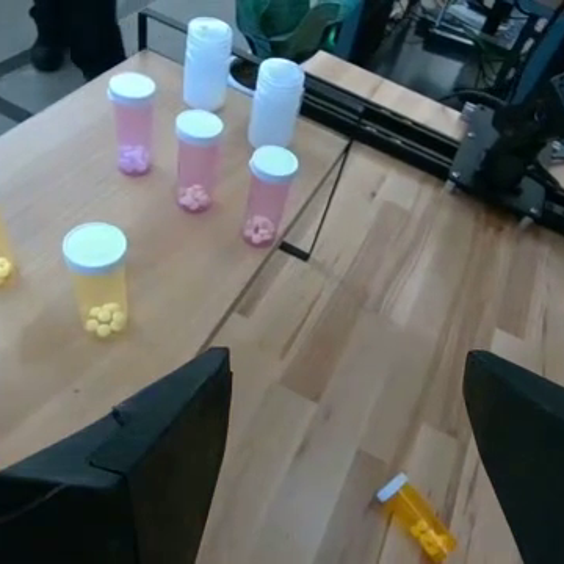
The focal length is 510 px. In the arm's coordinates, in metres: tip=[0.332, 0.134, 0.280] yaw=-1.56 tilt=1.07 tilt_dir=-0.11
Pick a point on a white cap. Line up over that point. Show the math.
White cap: at (94, 245)
Where the gripper would land: (265, 546)
Error right in the image ≈ -0.091 m
Error up in the image ≈ 0.100 m
Image right, in the arm's axes = (cos(yaw), sin(yaw)) = (cos(-1.56), sin(-1.56)) = (0.011, -1.000)
Image up, in the arm's axes = (-sin(yaw), cos(yaw)) = (1.000, 0.011)
Move = error right × image right + error up × image up = -0.091 × (0.011, -1.000) + 0.100 × (1.000, 0.011) = (0.099, 0.092) m
Target = tip + move = (0.332, 0.134) + (0.099, 0.092) = (0.431, 0.226) m
Distance to move = √(0.099² + 0.092²) = 0.135 m
Lined up before moving (within 0.02 m)? 0.135 ≥ 0.02, so no
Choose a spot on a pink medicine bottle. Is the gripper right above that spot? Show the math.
Pink medicine bottle: at (132, 86)
Where the gripper would land: (265, 546)
Error right in the image ≈ -0.104 m
Error up in the image ≈ 0.225 m
Image right, in the arm's axes = (cos(yaw), sin(yaw)) = (cos(-1.56), sin(-1.56)) = (0.011, -1.000)
Image up, in the arm's axes = (-sin(yaw), cos(yaw)) = (1.000, 0.011)
Move = error right × image right + error up × image up = -0.104 × (0.011, -1.000) + 0.225 × (1.000, 0.011) = (0.224, 0.106) m
Target = tip + move = (0.332, 0.134) + (0.224, 0.106) = (0.556, 0.240) m
Distance to move = √(0.224² + 0.106²) = 0.248 m
Lined up (within 0.02 m)? 0.248 ≥ 0.02, so no
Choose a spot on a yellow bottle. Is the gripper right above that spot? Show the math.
Yellow bottle: at (400, 498)
Where the gripper would land: (265, 546)
Error right in the image ≈ 0.116 m
Error up in the image ≈ 0.070 m
Image right, in the arm's axes = (cos(yaw), sin(yaw)) = (cos(-1.56), sin(-1.56)) = (0.011, -1.000)
Image up, in the arm's axes = (-sin(yaw), cos(yaw)) = (1.000, 0.011)
Move = error right × image right + error up × image up = 0.116 × (0.011, -1.000) + 0.070 × (1.000, 0.011) = (0.071, -0.115) m
Target = tip + move = (0.332, 0.134) + (0.071, -0.115) = (0.403, 0.019) m
Distance to move = √(0.071² + (-0.115)²) = 0.135 m
Lined up (within 0.02 m)? 0.135 ≥ 0.02, so no
